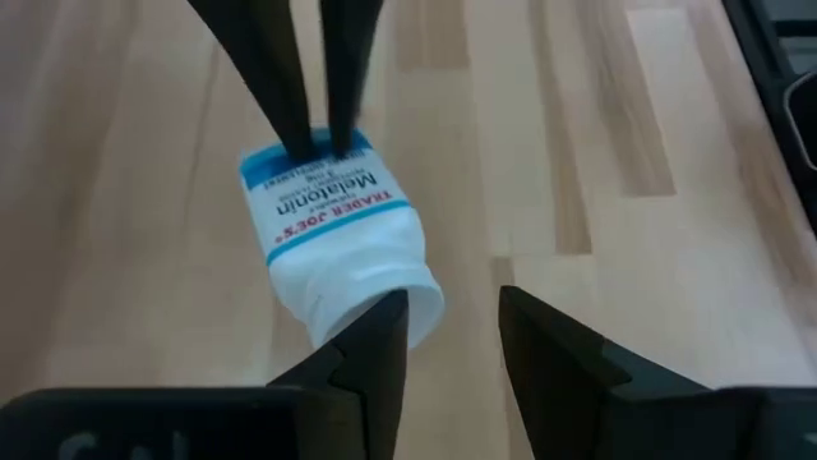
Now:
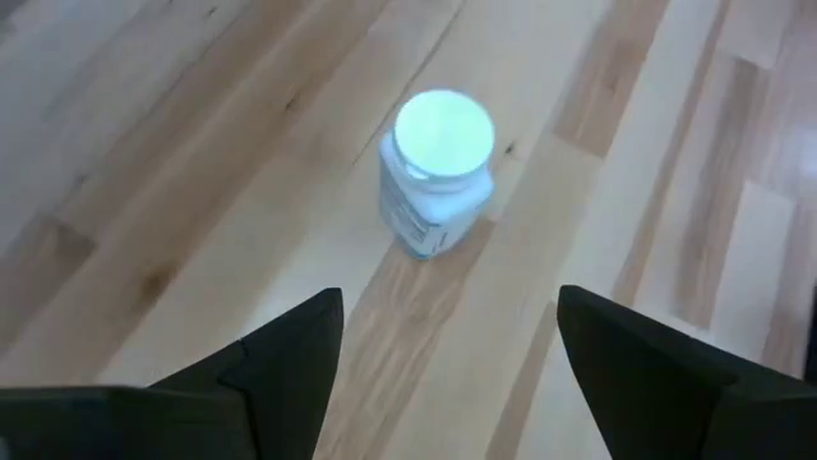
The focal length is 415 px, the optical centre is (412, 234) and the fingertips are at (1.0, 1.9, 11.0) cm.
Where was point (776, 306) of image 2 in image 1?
[728, 124]
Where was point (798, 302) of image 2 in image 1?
[745, 105]
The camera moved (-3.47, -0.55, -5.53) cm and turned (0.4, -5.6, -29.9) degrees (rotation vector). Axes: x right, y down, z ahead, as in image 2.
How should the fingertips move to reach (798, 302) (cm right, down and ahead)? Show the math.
Same point in image 1: (745, 105)
Lens distortion: small
Corrected for the turn = (745, 105) rotated by (-0.4, 5.6, 29.9) degrees = (838, 307)
Shift in x = 838 - 798 = 40 px
Pixels from centre = 838 - 412 = 426 px
Depth = (focal length * move right - pixels from centre * move ahead) / shift = (415 * (-3.47) - 426 * (-5.53)) / 40 = (-1440.05 - (-2355.78)) / 40 = 915.73 / 40 = 22.9 cm
Right of the camera ≈ 21.6 cm
Down from the camera ≈ 3.8 cm
Offset = (right, down, depth) - fingertips = (21.6, 3.8, 22.9) - (1.0, 1.9, 11.0) = (20.6, 1.9, 11.9) cm
Between the fingers? no
